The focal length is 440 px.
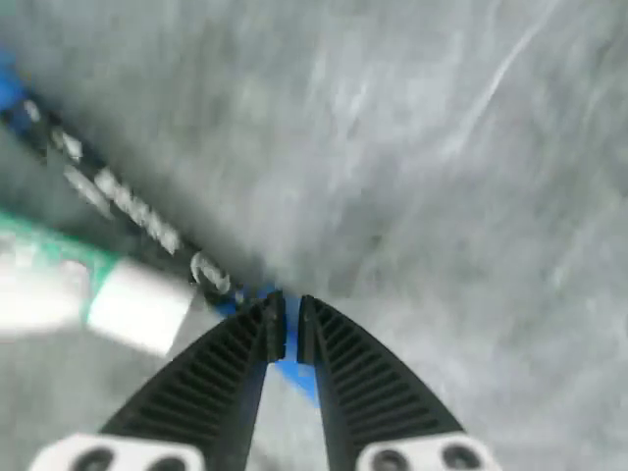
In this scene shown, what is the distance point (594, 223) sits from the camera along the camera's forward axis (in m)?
0.133

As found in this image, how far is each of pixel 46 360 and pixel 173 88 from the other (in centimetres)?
11.0

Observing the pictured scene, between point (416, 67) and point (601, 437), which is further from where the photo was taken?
point (601, 437)

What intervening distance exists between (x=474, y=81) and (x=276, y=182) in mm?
62

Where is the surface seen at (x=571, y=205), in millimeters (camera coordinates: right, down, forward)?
(74, -9, 132)

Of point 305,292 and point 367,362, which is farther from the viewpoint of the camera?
point 305,292

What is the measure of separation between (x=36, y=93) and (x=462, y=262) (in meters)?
0.135

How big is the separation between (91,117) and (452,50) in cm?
10.3

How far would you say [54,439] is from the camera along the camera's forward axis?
0.176 meters

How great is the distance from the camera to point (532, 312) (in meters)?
0.145

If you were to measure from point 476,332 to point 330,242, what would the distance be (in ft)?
0.191

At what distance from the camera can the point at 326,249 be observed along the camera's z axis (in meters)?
0.142

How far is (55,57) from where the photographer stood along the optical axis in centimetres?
12.2

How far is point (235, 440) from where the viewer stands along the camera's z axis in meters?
0.092

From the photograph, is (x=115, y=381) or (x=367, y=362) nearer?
(x=367, y=362)

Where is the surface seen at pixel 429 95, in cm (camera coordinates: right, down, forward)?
(2.9, -3.9, 12.2)

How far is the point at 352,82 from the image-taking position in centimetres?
12.1

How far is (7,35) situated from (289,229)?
9.4 centimetres

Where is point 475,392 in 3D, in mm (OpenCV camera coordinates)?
(55, 56, 160)

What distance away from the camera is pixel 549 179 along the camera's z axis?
0.423 ft

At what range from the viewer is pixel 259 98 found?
12.4cm
